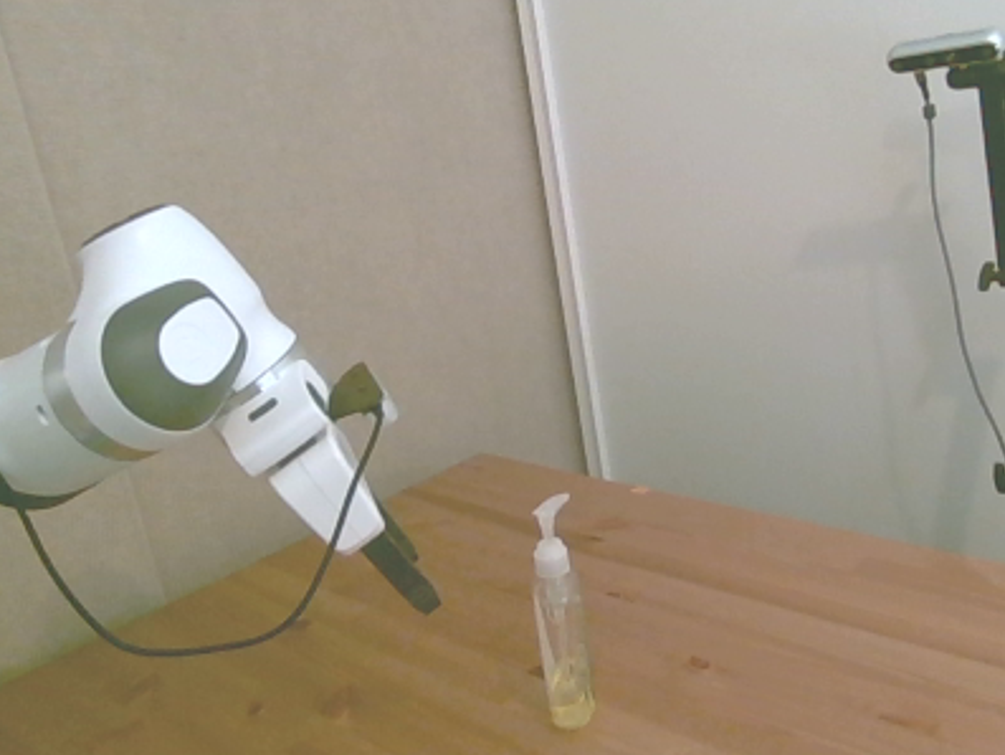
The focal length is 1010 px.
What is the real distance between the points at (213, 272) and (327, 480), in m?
0.160
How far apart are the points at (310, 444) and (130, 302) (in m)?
0.144
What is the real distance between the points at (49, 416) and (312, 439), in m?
0.156
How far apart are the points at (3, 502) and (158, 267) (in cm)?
17.6
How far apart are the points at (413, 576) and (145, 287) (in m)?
0.282
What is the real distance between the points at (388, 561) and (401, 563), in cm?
1.0
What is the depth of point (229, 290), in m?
0.684
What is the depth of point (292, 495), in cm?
66.6
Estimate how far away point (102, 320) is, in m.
0.594
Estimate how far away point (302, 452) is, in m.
0.674
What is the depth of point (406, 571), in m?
0.751
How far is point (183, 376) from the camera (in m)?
0.603
